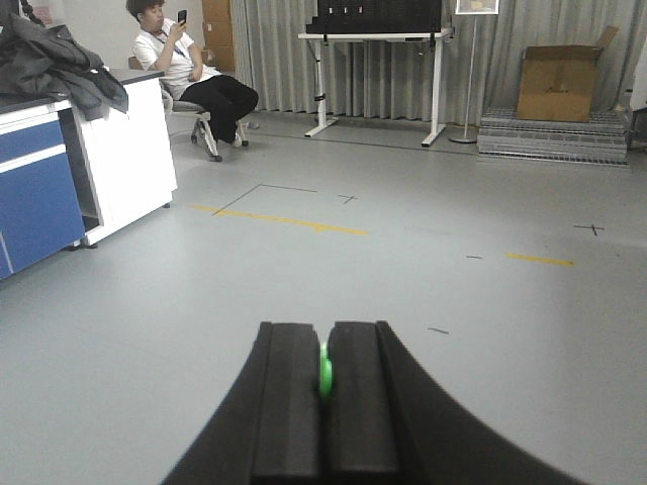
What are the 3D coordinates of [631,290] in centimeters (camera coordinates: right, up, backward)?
(121.5, -25.5, -197.7)

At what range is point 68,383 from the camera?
5.236 ft

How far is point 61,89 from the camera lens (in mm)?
2158

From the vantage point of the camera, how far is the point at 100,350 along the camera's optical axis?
173.9 cm

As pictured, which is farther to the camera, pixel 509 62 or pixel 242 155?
pixel 509 62

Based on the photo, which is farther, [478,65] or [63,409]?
[478,65]

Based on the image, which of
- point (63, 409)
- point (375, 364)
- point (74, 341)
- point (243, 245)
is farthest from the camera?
point (243, 245)

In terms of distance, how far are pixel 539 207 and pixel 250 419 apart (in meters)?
2.923

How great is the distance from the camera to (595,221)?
2.569m

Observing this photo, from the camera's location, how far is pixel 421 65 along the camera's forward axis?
4352mm

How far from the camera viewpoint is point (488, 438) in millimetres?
82

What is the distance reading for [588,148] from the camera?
134.19 inches

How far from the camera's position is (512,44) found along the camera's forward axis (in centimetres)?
411.2

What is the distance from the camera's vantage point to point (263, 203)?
293.3 centimetres

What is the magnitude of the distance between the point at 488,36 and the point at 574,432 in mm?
3502

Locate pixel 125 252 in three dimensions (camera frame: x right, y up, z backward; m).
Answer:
(-0.947, -0.128, -2.429)

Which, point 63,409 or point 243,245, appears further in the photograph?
point 243,245

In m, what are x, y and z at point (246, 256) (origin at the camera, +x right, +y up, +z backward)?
(-0.355, -0.143, -2.339)

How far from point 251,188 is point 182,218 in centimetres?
54.7

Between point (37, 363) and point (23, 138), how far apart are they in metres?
0.933

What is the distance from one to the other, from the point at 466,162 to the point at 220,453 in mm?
3622

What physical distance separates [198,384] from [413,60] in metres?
3.598

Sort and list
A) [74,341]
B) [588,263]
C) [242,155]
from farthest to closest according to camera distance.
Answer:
[242,155], [588,263], [74,341]
